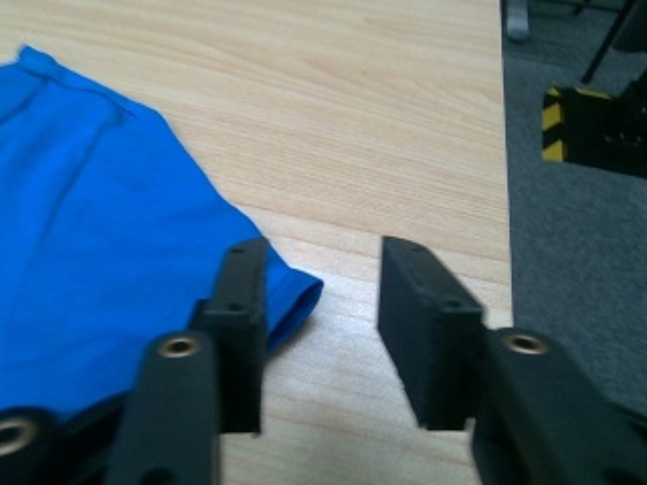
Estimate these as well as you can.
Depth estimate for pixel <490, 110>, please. 22 cm
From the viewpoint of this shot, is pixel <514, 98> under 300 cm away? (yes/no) Yes
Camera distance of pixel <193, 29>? 24 cm
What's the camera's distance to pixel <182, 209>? 17 cm
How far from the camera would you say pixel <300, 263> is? 16 cm
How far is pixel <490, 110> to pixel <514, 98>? 122 cm
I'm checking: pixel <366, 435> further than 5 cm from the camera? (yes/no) Yes
